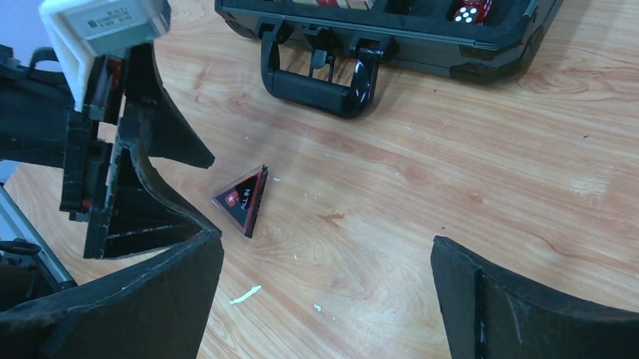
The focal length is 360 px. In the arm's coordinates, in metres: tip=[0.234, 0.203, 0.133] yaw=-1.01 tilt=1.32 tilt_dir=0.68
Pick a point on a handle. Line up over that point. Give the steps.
Handle: pixel (320, 95)
Where the gripper would land: (404, 286)
Error right in the image ≈ -0.056 m
Error up in the image ≈ 0.166 m
Image right, in the arm's axes = (cos(yaw), sin(yaw)) = (cos(-1.01), sin(-1.01)) = (0.532, -0.847)
Image up, in the arm's axes = (-sin(yaw), cos(yaw)) = (0.847, 0.532)
Move = error right · image right + error up · image up = -0.056 · (0.532, -0.847) + 0.166 · (0.847, 0.532) = (0.111, 0.136) m
Goal = tip + move = (0.234, 0.203) + (0.111, 0.136) = (0.345, 0.339) m
Distance to move = √(0.111² + 0.136²) = 0.176 m
Lined up before the move (within 0.02 m)? 0.176 ≥ 0.02, so no
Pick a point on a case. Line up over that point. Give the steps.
Case: pixel (403, 33)
Where the gripper would land: (404, 286)
Error right in the image ≈ 0.028 m
Error up in the image ≈ 0.171 m
Image right, in the arm's axes = (cos(yaw), sin(yaw)) = (cos(-1.01), sin(-1.01)) = (0.532, -0.847)
Image up, in the arm's axes = (-sin(yaw), cos(yaw)) = (0.847, 0.532)
Move = error right · image right + error up · image up = 0.028 · (0.532, -0.847) + 0.171 · (0.847, 0.532) = (0.160, 0.067) m
Goal = tip + move = (0.234, 0.203) + (0.160, 0.067) = (0.394, 0.270) m
Distance to move = √(0.160² + 0.067²) = 0.173 m
Lined up before the move (within 0.02 m)? 0.173 ≥ 0.02, so no
